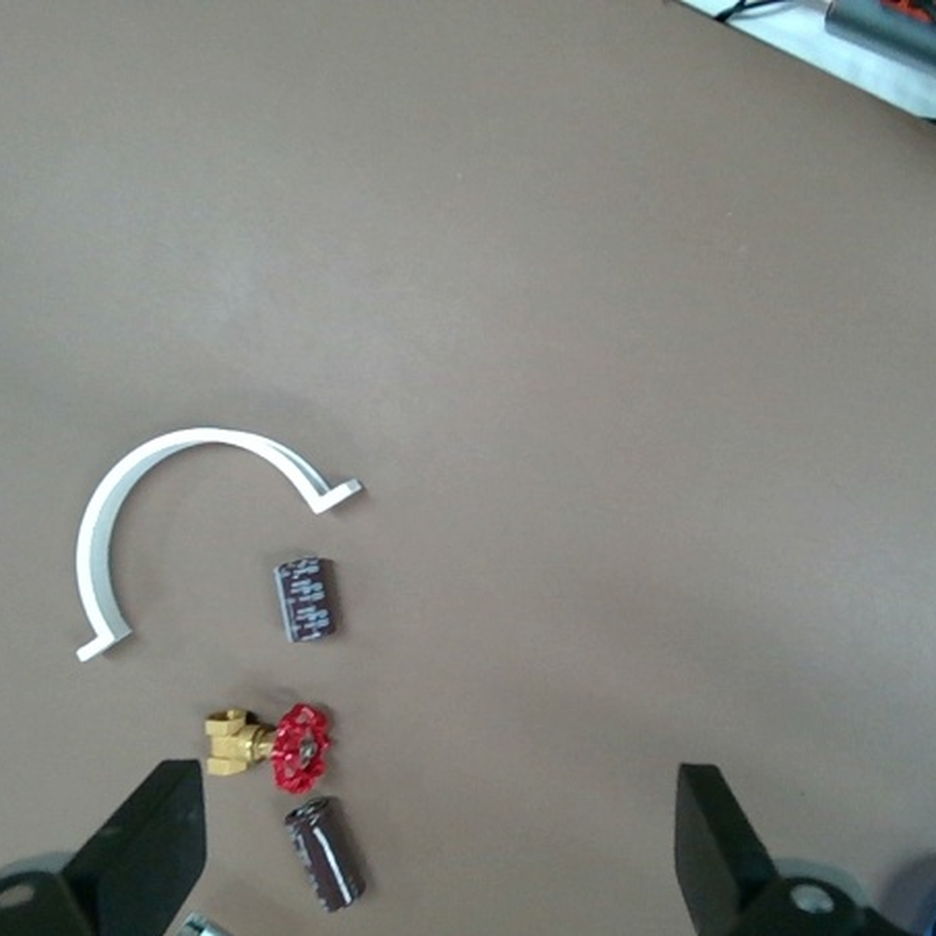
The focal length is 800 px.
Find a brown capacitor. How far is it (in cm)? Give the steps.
Pixel: (321, 835)
Edge pixels: (307, 802), (346, 906)
Size in pixels = √((346 − 307)² + (906 − 802)²) = 111 px
Physical size ≈ 6.7 cm
Distance = focal length × physical size ÷ size in pixels = 800 × 6.7 ÷ 111 = 48.3 cm
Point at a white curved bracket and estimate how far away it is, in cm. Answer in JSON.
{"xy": [108, 625], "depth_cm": 48.7}
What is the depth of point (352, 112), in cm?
48.6
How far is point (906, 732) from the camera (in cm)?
49.1
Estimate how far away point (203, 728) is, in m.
0.510
